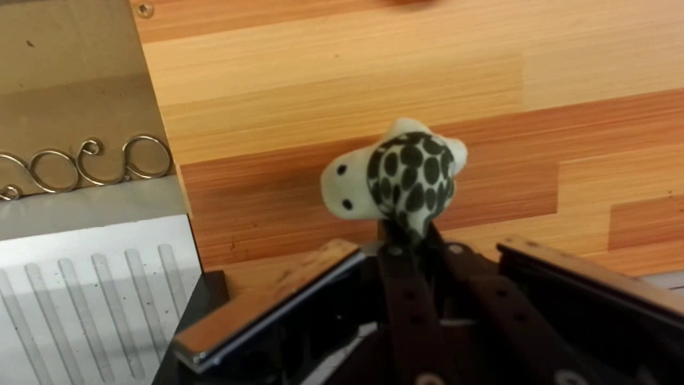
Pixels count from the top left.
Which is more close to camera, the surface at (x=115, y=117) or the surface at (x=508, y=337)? The surface at (x=508, y=337).
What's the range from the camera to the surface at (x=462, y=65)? 205 millimeters.
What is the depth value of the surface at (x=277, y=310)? 97 millimeters.
